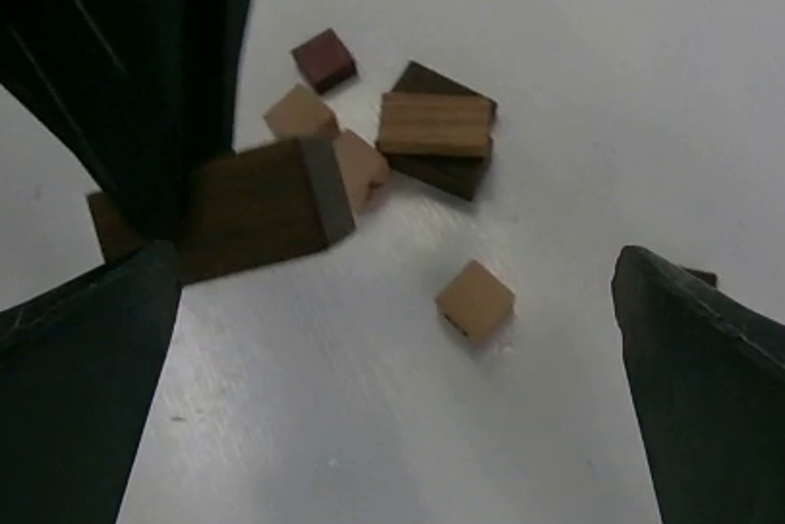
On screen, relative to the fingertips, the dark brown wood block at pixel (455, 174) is higher.
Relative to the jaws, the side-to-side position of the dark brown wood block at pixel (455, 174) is 2.2 centimeters right.
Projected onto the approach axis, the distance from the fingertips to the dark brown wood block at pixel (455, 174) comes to 17.9 centimeters.
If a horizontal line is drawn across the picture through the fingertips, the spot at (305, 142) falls above it.
